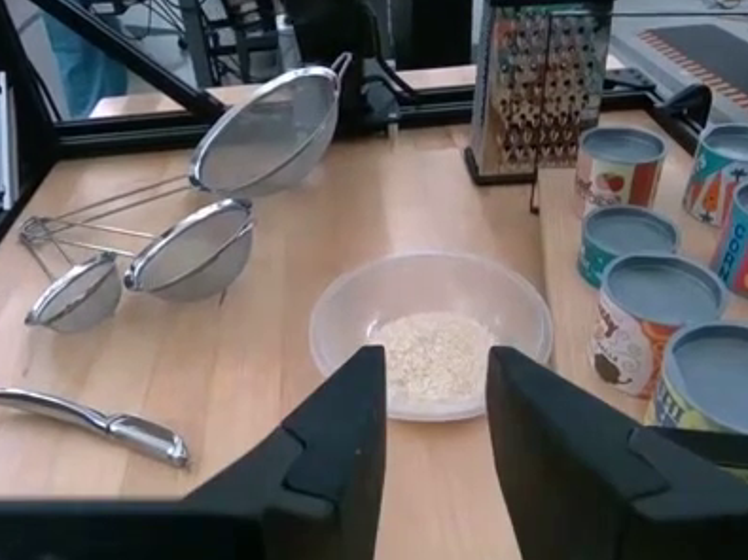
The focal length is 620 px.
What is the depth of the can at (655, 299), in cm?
35.3
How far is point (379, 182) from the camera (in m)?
0.638
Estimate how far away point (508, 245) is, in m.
0.544
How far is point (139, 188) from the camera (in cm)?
65.2
